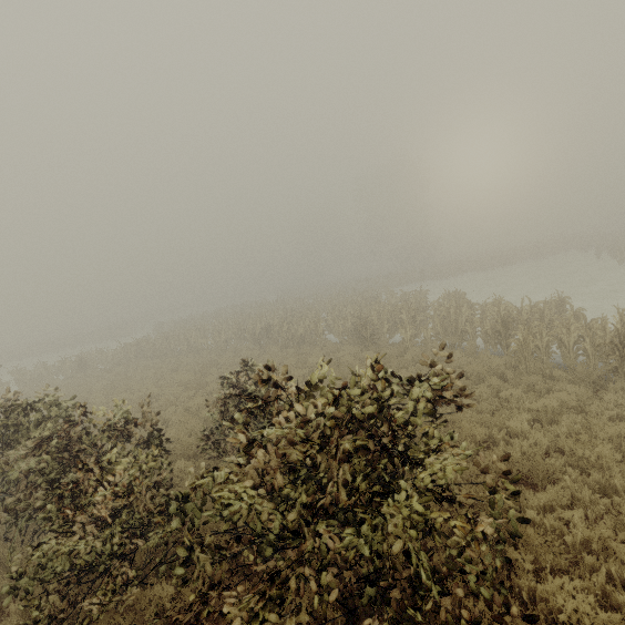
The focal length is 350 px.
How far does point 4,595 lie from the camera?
6448mm

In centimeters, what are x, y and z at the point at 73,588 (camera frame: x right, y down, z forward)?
(-343, 396, 501)

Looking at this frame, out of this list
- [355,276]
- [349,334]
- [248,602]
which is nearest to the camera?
[248,602]

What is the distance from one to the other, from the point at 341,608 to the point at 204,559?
2.31 meters

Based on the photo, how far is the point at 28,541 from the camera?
780 cm

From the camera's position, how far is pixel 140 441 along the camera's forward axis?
761 centimetres

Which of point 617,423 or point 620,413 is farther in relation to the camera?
point 620,413

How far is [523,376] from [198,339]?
20691 millimetres

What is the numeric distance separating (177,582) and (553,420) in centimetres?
873

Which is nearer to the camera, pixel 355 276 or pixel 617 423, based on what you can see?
pixel 617 423

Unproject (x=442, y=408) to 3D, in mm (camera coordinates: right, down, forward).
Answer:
(3523, 2604, 9796)

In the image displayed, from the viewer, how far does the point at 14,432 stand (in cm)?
692

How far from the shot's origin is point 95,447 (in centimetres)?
696

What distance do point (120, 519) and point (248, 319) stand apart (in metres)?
25.8

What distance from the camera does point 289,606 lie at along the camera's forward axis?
5.03 m

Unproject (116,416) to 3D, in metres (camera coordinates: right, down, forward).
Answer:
(-4.06, 2.14, 7.23)

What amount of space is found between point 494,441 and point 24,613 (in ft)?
30.9

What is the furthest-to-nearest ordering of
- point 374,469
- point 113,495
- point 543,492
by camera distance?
point 543,492
point 113,495
point 374,469

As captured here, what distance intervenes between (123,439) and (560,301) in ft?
56.8

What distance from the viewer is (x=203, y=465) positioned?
4802 mm

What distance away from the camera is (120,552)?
4.84m

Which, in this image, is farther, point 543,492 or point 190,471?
point 543,492
